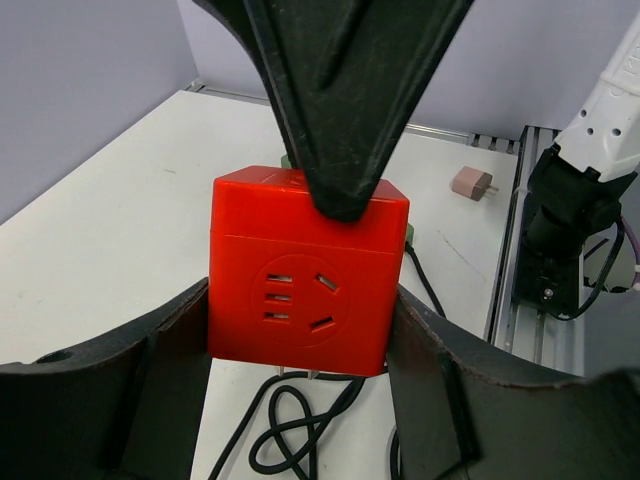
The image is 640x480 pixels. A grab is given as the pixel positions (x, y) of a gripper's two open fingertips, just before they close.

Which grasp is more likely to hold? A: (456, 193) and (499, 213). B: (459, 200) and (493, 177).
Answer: B

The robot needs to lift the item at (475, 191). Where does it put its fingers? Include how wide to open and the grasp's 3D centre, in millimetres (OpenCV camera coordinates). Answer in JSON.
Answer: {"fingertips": [[451, 176], [490, 195]], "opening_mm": 67, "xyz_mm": [229, -85, 588]}

